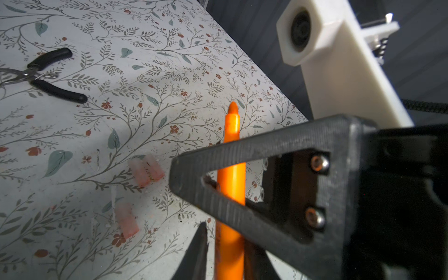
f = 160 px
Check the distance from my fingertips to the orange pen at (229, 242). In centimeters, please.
About 1.5 cm
